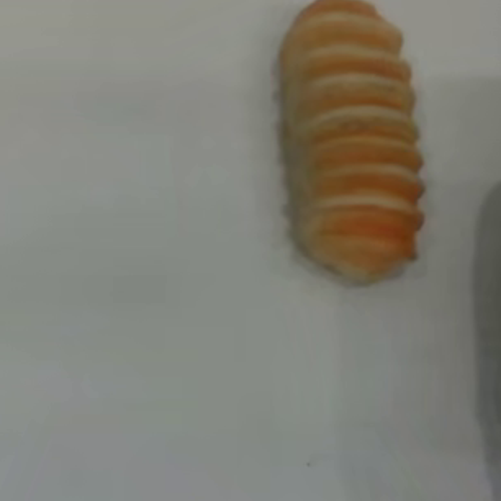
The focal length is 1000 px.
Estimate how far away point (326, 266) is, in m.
0.498
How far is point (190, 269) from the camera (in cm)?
49.4
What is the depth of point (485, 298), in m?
0.499
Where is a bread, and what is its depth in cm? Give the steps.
Pixel: (349, 130)
Endpoints: (285, 145), (417, 129)
Span in pixels = sqrt((417 - 285)^2 + (145 - 129)^2) = 133 px
True span: about 6.3 cm
Depth = focal length * true span / span in pixels = 1000 * 6.3 / 133 = 47.4 cm
